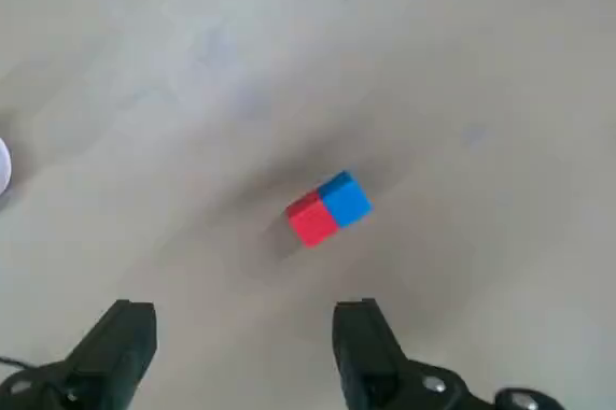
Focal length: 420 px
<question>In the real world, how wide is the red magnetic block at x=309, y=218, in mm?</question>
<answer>That'd be about 34 millimeters.</answer>
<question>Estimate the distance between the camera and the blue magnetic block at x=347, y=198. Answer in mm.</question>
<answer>It's about 375 millimeters away.</answer>
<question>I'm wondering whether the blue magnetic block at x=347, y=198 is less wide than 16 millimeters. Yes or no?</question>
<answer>no</answer>
